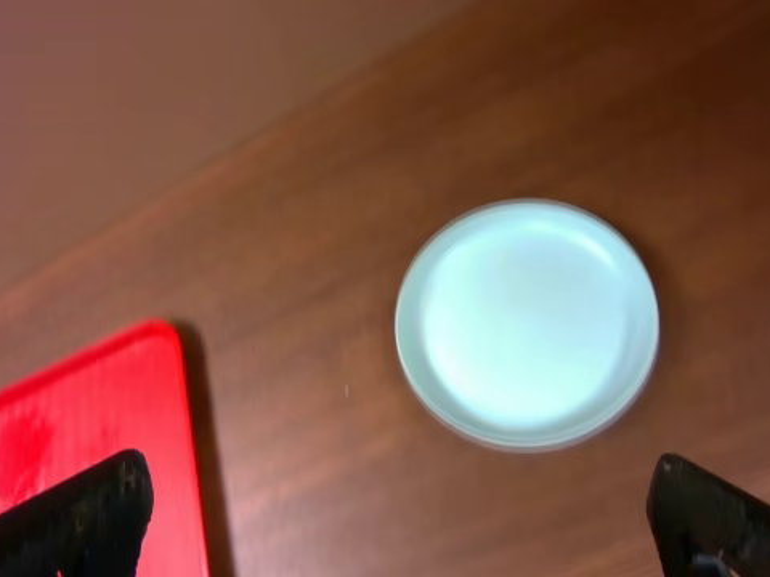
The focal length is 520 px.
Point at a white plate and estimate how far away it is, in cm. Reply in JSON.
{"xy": [526, 302], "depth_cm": 39.7}
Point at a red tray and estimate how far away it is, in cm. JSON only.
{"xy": [100, 407], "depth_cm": 50.1}
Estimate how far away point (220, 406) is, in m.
0.461
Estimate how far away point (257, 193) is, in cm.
54.5
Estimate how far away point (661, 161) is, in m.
0.413
